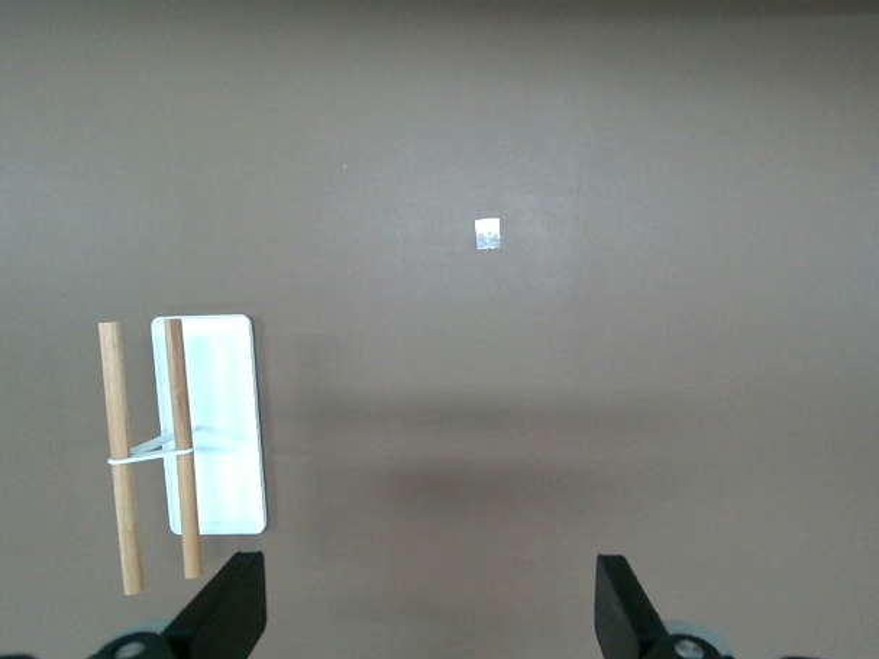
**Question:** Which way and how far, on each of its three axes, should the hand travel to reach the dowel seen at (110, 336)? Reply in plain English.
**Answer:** Should be 0.289 m to the left, 0.050 m up and 0.307 m forward.

